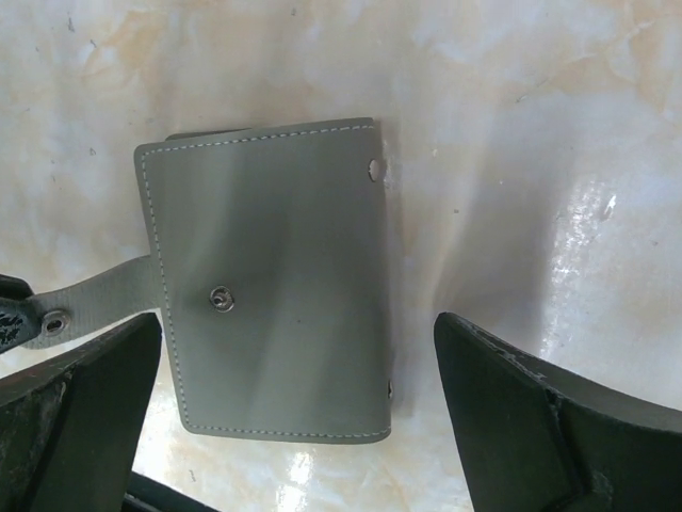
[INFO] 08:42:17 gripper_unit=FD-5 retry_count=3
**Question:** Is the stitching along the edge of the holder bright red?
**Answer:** No, it's a pale, whitish colour.

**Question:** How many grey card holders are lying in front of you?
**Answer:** There is one grey card holder.

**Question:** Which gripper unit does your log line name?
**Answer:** FD-5

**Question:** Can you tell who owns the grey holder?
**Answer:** No, the photo can't show that.

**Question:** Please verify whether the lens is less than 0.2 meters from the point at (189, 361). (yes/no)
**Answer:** yes

